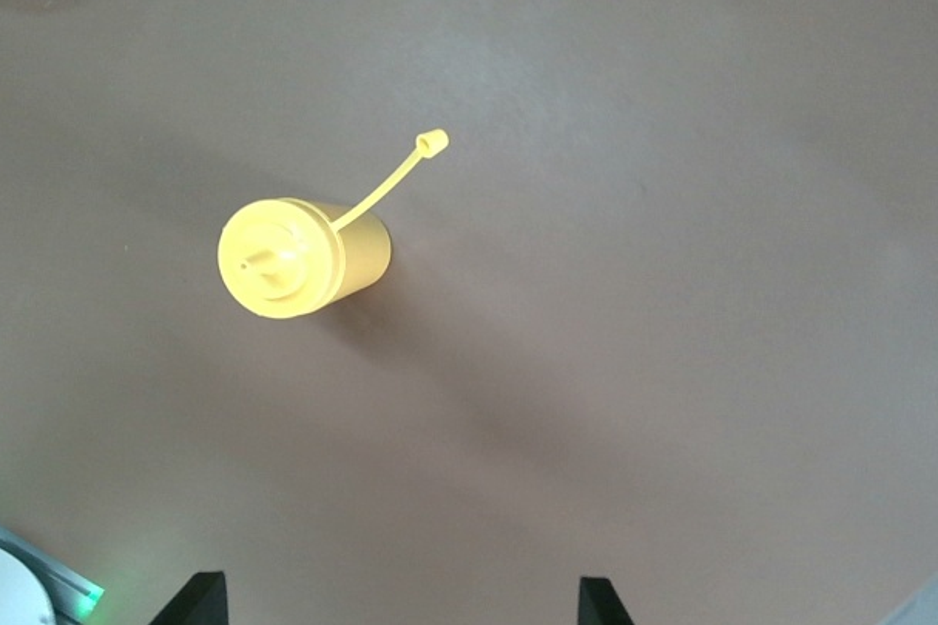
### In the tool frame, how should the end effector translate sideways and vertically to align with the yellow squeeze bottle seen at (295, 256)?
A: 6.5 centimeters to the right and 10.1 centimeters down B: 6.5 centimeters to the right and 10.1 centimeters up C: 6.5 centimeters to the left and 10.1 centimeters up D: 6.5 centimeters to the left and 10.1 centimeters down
C

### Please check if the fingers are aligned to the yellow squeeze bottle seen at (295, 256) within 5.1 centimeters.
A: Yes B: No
B

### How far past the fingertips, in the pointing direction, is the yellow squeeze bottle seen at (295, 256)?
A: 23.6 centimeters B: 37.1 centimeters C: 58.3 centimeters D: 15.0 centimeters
D

